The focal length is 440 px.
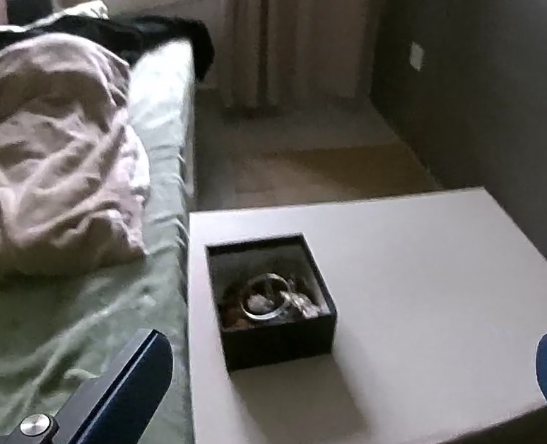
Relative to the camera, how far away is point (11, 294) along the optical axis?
0.445 m

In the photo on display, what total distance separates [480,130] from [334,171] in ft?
1.786

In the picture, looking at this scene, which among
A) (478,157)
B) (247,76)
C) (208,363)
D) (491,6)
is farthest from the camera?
(247,76)

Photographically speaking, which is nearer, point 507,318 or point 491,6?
point 507,318

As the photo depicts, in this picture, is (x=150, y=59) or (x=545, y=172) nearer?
(x=545, y=172)

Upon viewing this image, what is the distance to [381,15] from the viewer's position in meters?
1.727

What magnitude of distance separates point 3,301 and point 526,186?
1.102 m

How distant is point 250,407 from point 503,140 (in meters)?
1.003

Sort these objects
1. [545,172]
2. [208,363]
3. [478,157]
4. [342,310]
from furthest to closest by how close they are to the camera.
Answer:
[478,157]
[545,172]
[342,310]
[208,363]

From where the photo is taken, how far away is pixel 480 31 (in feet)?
3.477

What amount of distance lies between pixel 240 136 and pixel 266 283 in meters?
1.359

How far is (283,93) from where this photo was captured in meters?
1.868

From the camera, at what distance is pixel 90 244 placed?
1.614 feet

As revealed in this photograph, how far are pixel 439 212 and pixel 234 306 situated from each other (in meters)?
0.326

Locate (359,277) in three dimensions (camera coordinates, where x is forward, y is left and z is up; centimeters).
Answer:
(48.3, -9.6, -6.4)

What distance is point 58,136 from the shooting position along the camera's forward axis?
2.004ft

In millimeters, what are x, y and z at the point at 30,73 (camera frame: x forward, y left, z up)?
(660, 446, 252)

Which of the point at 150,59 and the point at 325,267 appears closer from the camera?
the point at 325,267

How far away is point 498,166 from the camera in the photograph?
1.072 metres

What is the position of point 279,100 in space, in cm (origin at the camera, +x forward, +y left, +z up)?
(187.5, -1.8, 53.4)

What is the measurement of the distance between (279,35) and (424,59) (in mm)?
615

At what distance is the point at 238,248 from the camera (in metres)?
0.446

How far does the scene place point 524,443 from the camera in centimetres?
35.1
